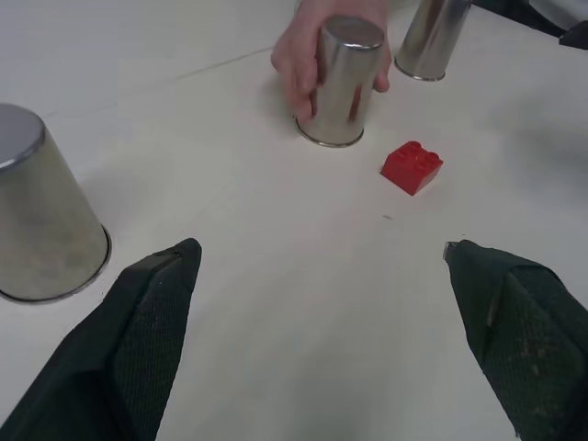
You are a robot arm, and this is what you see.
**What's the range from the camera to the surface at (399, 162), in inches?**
10.5

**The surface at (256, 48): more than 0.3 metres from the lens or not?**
Yes

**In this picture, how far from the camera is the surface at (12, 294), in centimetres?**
18.3

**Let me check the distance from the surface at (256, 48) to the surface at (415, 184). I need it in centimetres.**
23.6

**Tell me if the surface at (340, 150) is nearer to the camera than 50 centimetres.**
Yes

